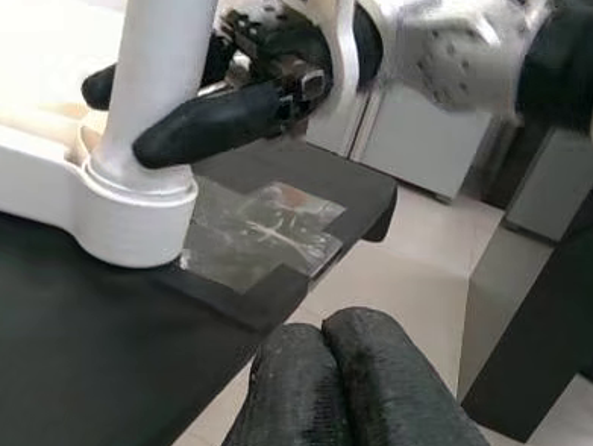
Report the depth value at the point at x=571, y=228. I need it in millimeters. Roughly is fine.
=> Roughly 1177 millimeters.
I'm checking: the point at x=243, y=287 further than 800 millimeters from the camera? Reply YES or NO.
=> NO.
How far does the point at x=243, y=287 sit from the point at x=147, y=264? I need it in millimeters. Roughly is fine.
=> Roughly 52 millimeters.
